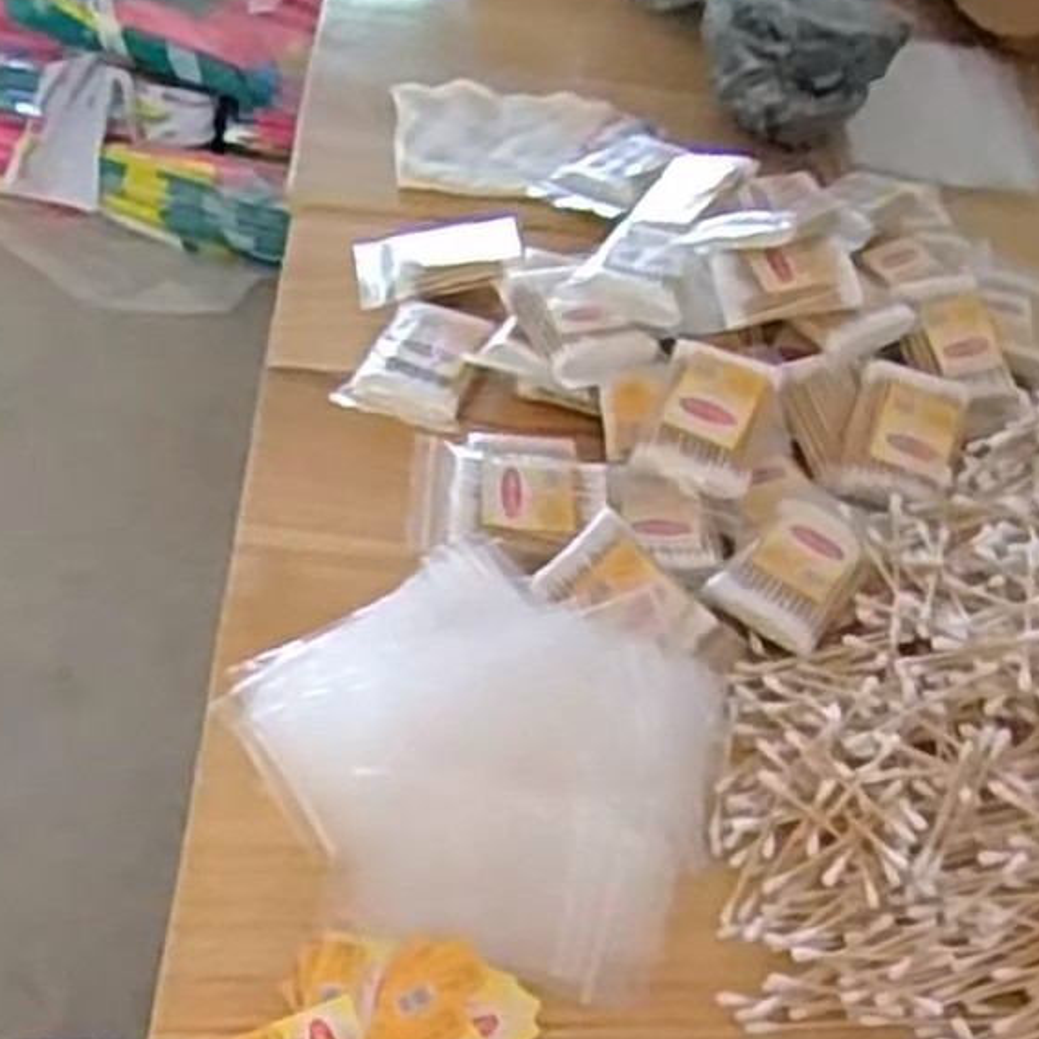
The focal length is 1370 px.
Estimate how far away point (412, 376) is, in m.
0.681
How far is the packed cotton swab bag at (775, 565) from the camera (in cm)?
61.5
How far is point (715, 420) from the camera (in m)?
0.643
